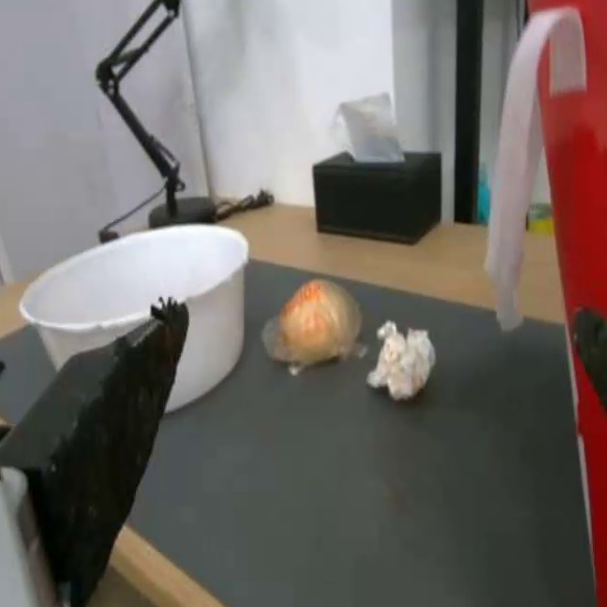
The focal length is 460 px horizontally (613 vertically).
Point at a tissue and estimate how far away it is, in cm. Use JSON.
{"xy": [405, 364], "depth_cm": 41.7}
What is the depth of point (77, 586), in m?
0.075
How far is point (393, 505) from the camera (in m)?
0.342
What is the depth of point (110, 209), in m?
1.294
